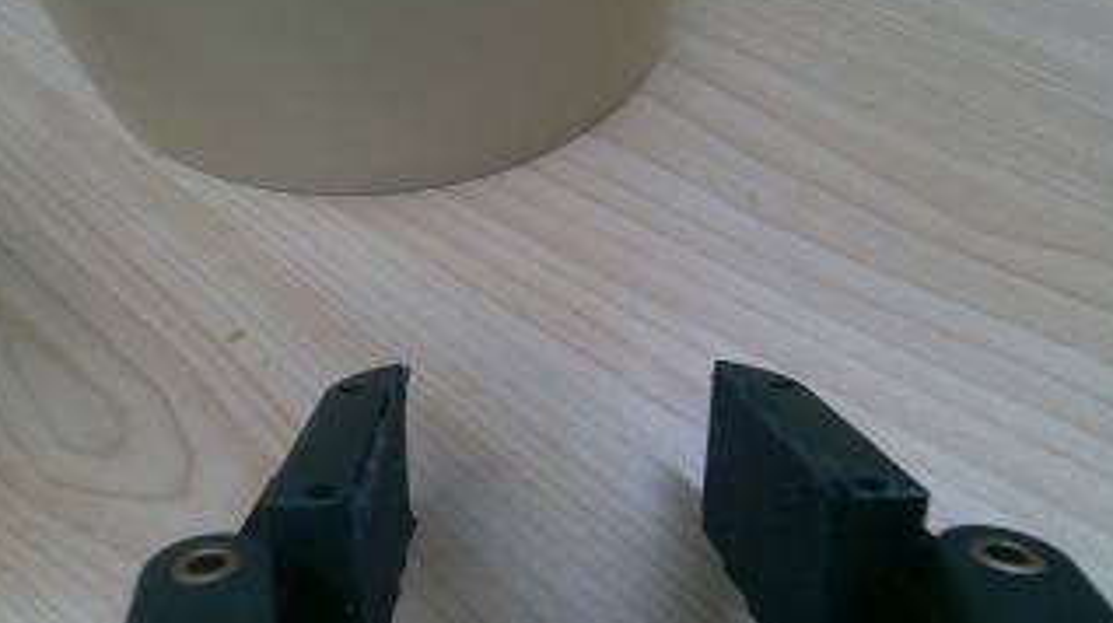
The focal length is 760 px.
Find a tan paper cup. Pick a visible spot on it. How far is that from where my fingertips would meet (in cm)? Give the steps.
Where the fingertips would meet: at (556, 414), depth: about 11.2 cm
Tan paper cup: at (323, 71), depth: about 11.9 cm
Ahead = object depth - fingertip depth = 11.9 - 11.2 = 0.7 cm
Right of the fingertips: about -3.6 cm
Down from the fingertips: about -5.3 cm
Distance = sqrt(ahead^2 + right^2 + down^2) = sqrt(0.7^2 + (-3.6)^2 + (-5.3)^2) = 6.4 cm
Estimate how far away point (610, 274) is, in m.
0.133
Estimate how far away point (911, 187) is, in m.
0.144
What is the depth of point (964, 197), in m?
0.142
